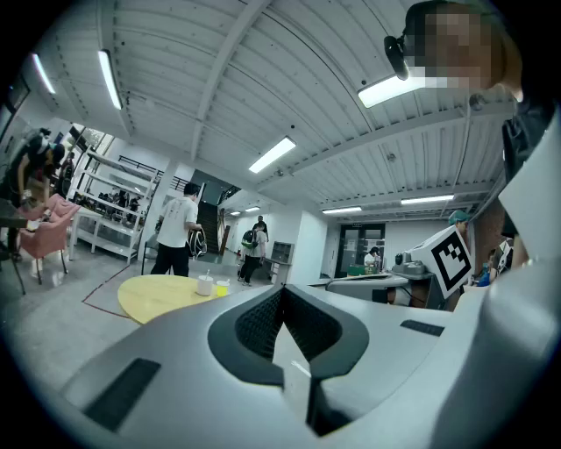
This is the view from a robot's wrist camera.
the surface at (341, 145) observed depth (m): 1.99
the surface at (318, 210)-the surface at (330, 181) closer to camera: surface at (330, 181)
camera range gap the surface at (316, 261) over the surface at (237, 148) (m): 1.93
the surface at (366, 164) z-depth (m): 2.30
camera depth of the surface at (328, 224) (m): 5.45
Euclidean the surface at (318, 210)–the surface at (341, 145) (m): 2.96
